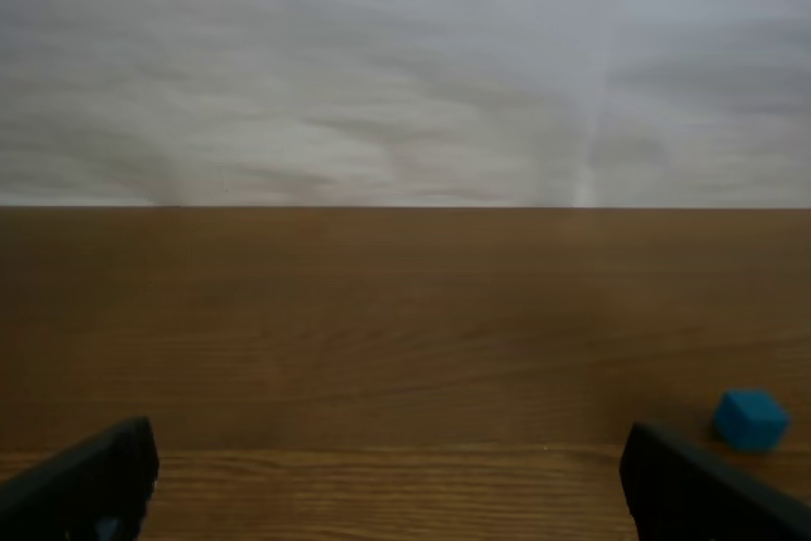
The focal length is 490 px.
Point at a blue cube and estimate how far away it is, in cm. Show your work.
Pixel: (750, 418)
Edges: (750, 391), (750, 451)
Size in the image = 451 - 391 = 60 px
Real size ≈ 3.7 cm
Distance from the camera = focal length × real size / size in the image = 490 × 3.7 / 60 = 30.2 cm
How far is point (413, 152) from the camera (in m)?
0.606
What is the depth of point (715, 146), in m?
0.606
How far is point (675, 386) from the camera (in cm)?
35.8
